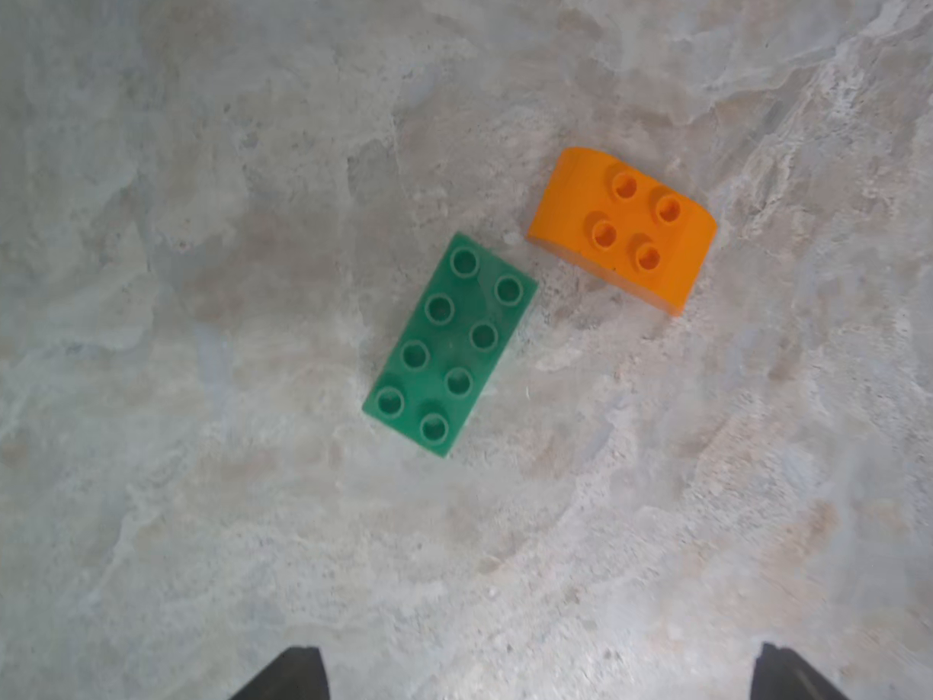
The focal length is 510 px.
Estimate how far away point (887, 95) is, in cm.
18.5
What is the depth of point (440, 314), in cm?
16.4
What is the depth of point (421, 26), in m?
0.17
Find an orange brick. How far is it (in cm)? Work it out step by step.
Location: (610, 222)
Edges: (547, 187), (701, 265)
Size in the image = √((701 − 547)² + (265 − 187)²) = 173 px
True size ≈ 5.8 cm
Depth = focal length × true size ÷ size in the image = 510 × 5.8 ÷ 173 = 17.1 cm
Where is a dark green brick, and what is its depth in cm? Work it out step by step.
Location: (479, 291)
Edges: (403, 434), (497, 258)
Size in the image = √((497 − 403)² + (434 − 258)²) = 200 px
True size ≈ 6.1 cm
Depth = focal length × true size ÷ size in the image = 510 × 6.1 ÷ 200 = 15.6 cm
